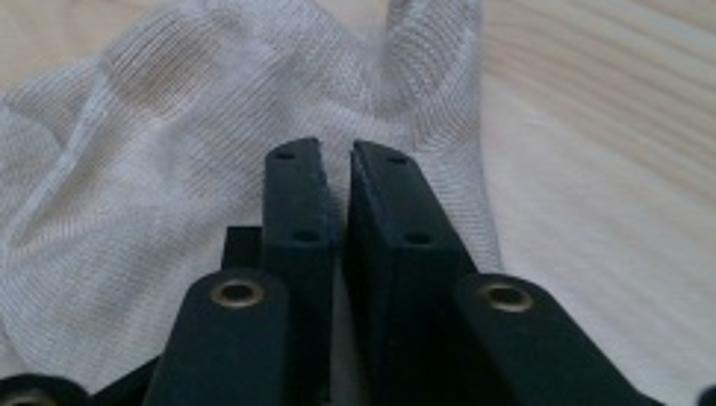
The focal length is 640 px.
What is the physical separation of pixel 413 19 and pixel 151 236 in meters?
0.061

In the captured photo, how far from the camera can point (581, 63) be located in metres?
0.142

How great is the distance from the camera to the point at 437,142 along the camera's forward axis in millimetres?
107

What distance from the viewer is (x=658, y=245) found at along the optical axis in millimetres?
125

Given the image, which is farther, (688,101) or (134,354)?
(688,101)

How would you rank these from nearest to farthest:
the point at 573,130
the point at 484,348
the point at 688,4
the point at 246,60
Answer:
the point at 484,348 → the point at 246,60 → the point at 573,130 → the point at 688,4

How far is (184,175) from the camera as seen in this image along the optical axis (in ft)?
0.325

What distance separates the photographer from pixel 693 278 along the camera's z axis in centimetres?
12.3

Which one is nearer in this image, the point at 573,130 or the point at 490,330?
the point at 490,330

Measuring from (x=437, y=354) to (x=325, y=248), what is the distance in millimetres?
18

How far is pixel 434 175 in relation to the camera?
0.340ft

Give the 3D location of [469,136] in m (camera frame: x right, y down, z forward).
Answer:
(0.019, -0.011, 0.111)

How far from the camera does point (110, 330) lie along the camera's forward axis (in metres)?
0.088

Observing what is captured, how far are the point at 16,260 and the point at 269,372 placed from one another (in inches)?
2.02

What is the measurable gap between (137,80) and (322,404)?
6.1 cm

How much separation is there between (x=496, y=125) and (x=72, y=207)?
7.9 cm

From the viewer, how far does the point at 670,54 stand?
146 mm

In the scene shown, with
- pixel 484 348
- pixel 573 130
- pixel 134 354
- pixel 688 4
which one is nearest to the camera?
pixel 484 348

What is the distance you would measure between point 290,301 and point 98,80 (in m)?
0.058

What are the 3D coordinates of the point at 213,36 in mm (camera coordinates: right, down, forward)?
(-26, -29, 110)

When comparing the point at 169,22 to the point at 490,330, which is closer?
the point at 490,330

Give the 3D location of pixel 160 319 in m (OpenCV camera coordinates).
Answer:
(-0.028, 0.017, 0.090)

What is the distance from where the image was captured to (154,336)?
0.292ft
